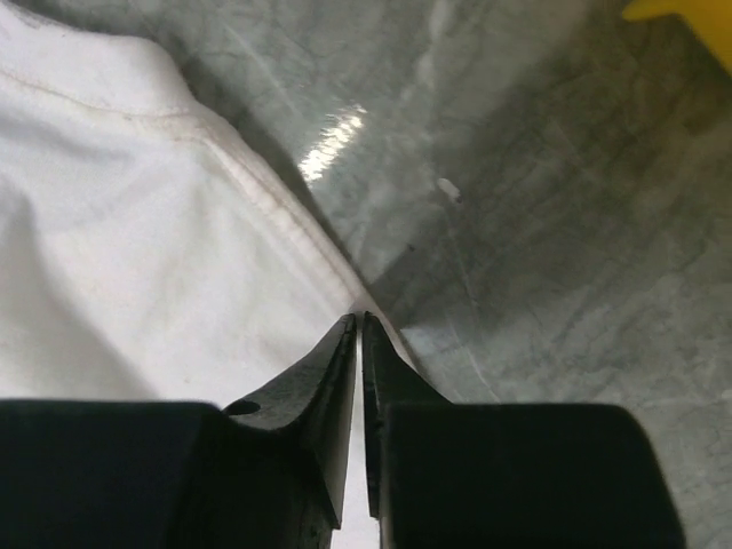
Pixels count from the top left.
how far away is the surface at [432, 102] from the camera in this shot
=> About 11.8 cm from the camera.
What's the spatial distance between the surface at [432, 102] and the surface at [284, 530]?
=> My estimate is 10.2 cm.
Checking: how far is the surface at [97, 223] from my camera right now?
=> 15.7 cm.
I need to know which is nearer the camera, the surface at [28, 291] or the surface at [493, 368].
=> That would be the surface at [493, 368].
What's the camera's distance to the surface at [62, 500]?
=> It's about 3.0 cm away.
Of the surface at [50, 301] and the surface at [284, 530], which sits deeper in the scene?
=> The surface at [50, 301] lies farther out.
